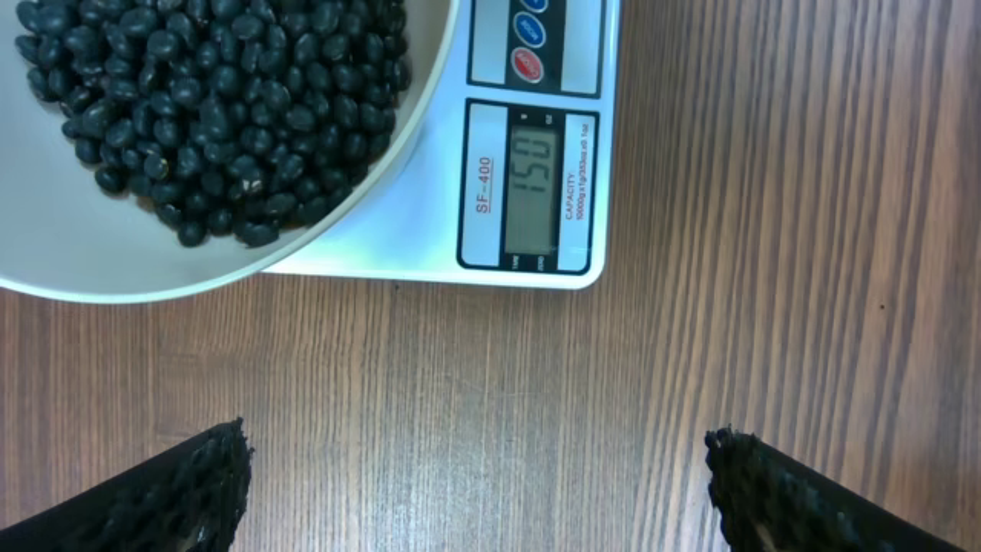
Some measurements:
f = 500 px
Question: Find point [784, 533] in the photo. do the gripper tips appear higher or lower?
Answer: The gripper tips are higher in the photo.

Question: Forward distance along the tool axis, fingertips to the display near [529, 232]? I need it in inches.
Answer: 5 in more.

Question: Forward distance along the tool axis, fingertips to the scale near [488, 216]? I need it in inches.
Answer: 5 in more.

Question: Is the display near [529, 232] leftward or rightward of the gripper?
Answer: Looks like right.

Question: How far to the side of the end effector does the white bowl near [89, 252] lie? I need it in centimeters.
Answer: About 12 cm left, I think.

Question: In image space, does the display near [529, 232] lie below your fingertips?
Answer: No.

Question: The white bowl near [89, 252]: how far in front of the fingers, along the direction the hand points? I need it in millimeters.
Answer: Around 63 mm to go.

